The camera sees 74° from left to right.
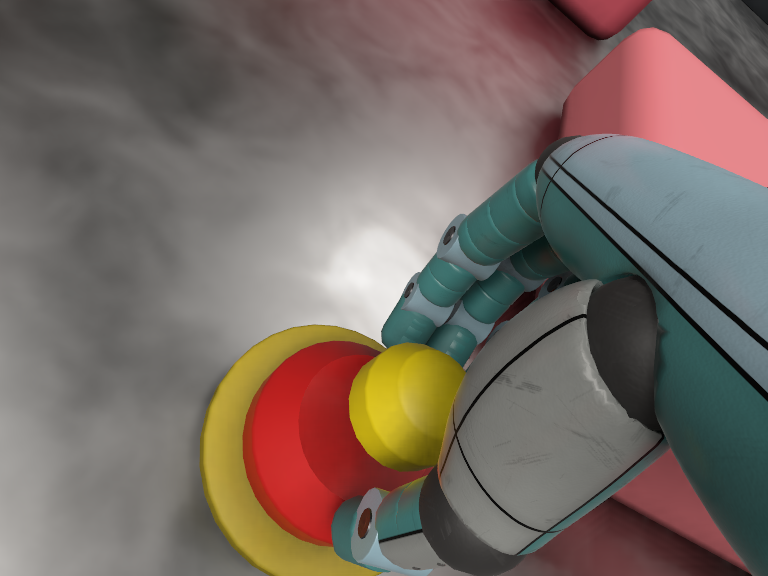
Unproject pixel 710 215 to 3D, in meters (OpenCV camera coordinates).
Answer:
(0.051, -0.011, 0.080)

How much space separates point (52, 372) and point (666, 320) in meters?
0.198

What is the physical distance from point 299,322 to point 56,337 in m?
0.097

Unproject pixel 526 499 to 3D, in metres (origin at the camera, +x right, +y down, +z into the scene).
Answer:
(0.026, 0.039, 0.093)

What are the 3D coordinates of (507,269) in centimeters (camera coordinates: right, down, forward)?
(4.8, -0.7, 19.8)

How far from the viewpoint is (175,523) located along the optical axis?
18.4 centimetres

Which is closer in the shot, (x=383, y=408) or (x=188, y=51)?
(x=383, y=408)

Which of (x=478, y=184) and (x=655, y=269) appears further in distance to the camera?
(x=478, y=184)

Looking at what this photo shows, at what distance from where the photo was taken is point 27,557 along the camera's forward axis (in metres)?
0.161

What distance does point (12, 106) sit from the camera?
0.221 meters

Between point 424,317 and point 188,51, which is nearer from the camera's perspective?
point 424,317

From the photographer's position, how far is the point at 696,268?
0.243 feet

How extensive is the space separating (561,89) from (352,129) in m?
0.259

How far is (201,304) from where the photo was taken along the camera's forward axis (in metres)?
0.224

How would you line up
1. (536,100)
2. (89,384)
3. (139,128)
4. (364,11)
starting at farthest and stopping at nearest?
1. (536,100)
2. (364,11)
3. (139,128)
4. (89,384)

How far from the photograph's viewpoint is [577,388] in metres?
0.083

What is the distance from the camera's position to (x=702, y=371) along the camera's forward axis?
67 mm

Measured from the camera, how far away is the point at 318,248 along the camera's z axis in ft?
0.874

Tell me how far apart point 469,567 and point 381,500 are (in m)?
0.040

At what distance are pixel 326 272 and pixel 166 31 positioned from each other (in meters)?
0.161

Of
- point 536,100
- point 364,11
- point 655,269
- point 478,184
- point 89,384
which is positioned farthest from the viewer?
point 536,100

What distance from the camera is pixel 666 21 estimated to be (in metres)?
0.723

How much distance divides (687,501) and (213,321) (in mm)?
235
